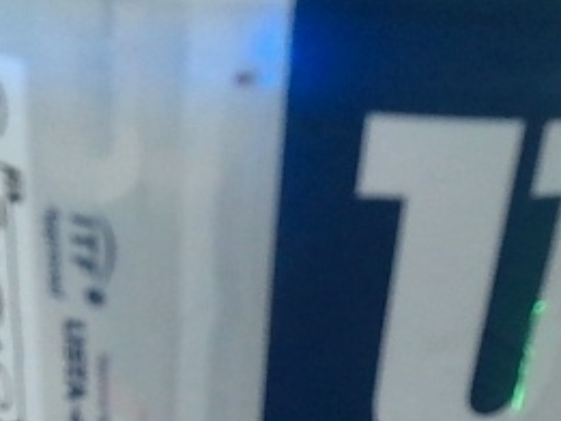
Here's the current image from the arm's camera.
How far into the scene is the spot at (467, 366), counting from the camera (centimeters)? Reply in plain English. -> 6.6 cm.
distance camera the spot at (121, 215)
In centimeters, please. Reply in plain English. -> The camera is 6.1 cm from the spot at (121, 215).
Guess how far the spot at (102, 215) is from the lens. In centimeters, please. Reply in plain English. -> Approximately 6.1 cm.
Can you tell how far the spot at (46, 194) is from the camera (centimeters)? Reply in plain English. -> I'd estimate 6.2 cm.
Tell me how far into the scene the spot at (147, 179) sits, measured from the camera. In centimeters, please. Reply in plain English. -> Estimated at 6.0 cm.
